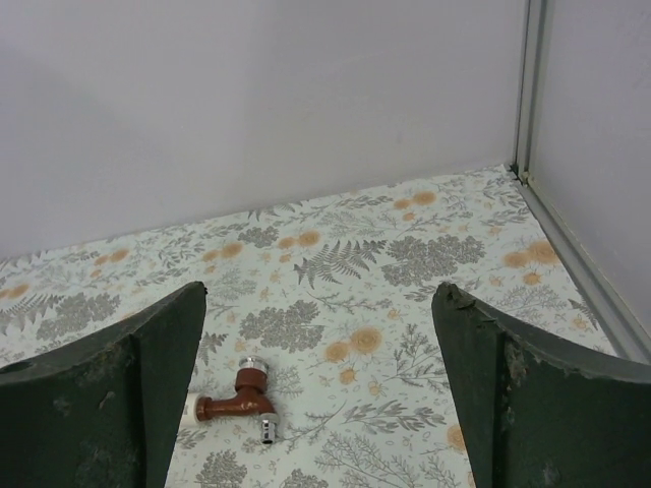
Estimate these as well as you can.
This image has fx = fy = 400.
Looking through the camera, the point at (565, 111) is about 56.1 cm away.
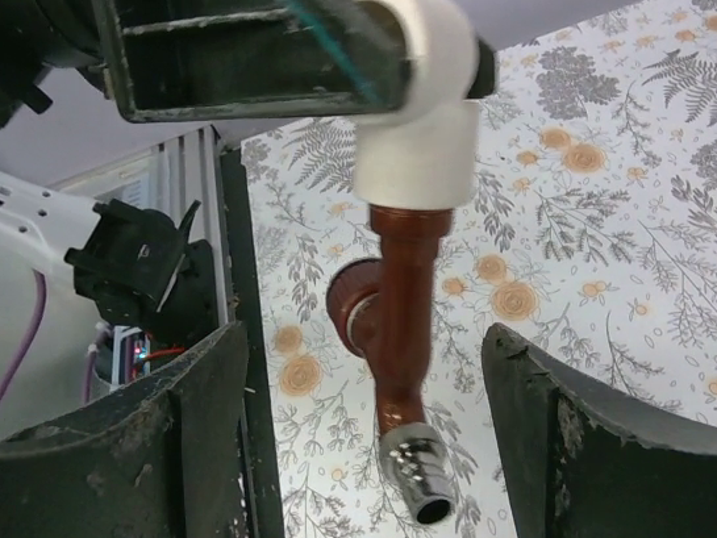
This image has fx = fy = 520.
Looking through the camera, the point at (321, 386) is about 45.4 cm away.
